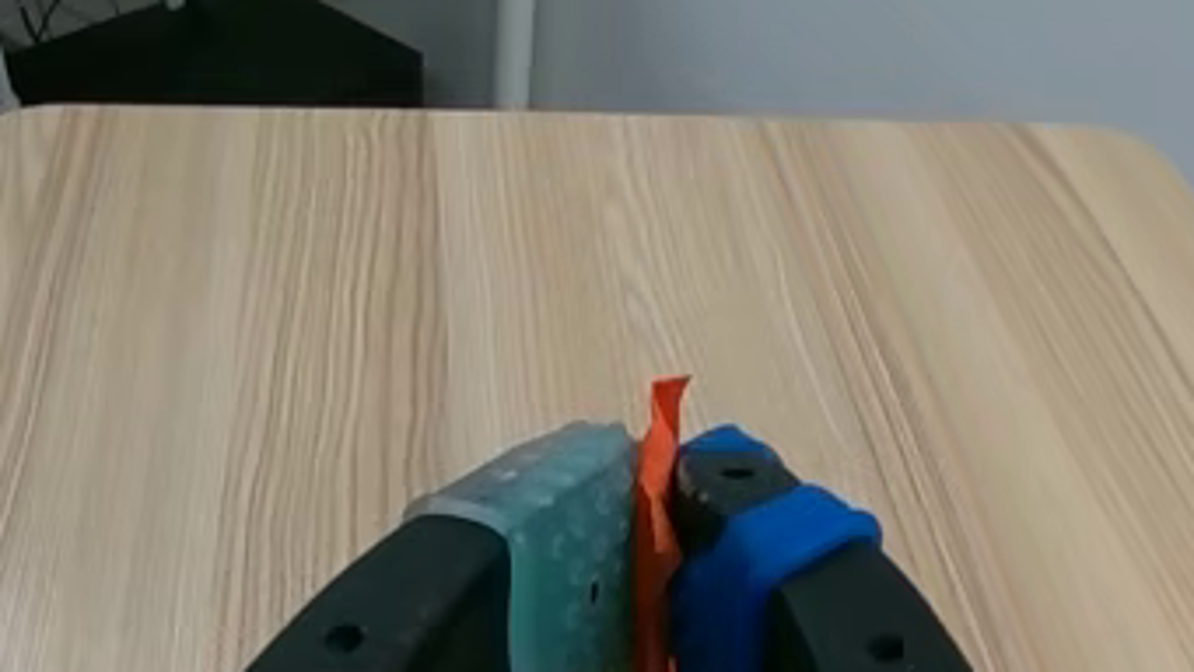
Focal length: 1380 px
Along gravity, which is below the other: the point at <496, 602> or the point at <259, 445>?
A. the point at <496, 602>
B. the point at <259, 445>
B
